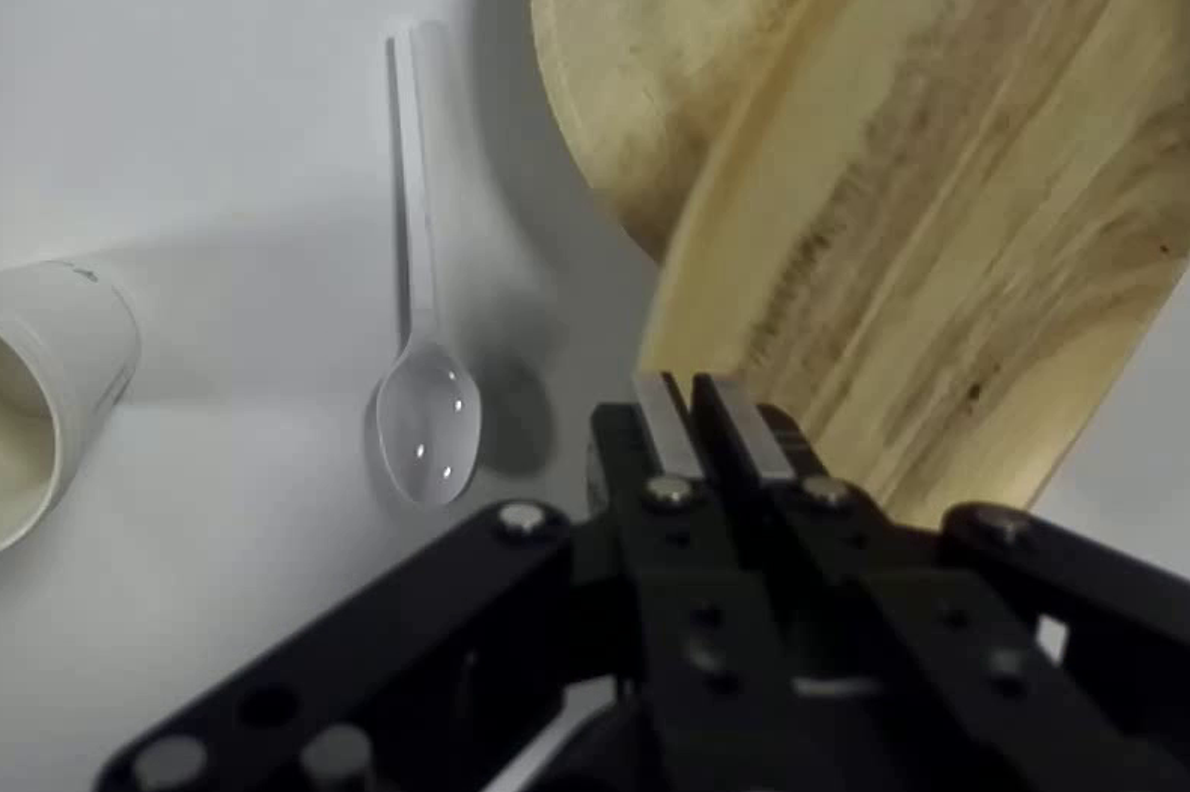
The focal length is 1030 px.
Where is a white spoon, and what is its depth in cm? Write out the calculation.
Position in the image: (427, 398)
Edge pixels: (428, 23), (428, 505)
Apparent size = 505 - 23 = 482 px
Physical size ~ 16.7 cm
Depth = focal length * physical size / apparent size = 1030 * 16.7 / 482 = 35.7 cm
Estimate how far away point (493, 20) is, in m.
0.343
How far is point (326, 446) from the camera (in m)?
0.381
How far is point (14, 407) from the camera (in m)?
0.358
